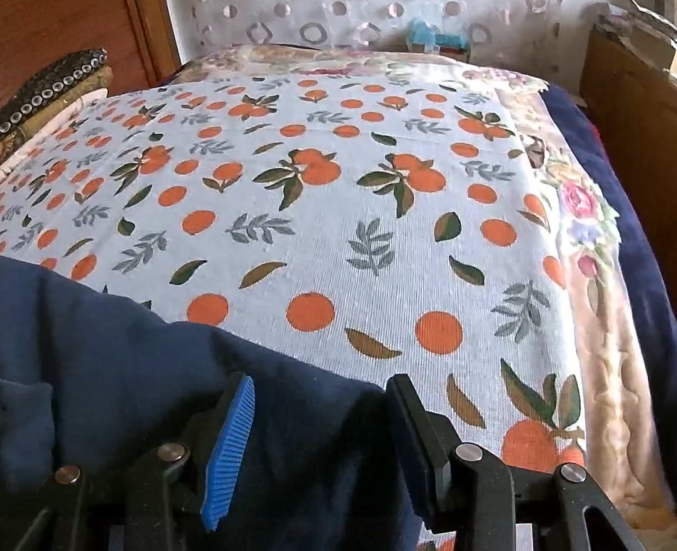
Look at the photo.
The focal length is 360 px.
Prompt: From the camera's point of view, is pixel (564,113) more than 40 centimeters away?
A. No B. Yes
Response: B

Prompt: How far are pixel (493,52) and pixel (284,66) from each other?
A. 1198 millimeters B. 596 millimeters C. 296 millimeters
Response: A

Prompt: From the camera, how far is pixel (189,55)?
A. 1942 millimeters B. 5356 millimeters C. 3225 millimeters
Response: A

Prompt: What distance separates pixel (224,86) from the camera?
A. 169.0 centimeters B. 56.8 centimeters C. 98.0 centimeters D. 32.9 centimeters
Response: D

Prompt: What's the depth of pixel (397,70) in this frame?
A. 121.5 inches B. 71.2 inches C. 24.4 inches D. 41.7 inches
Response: D

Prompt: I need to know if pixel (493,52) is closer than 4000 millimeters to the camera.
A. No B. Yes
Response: B

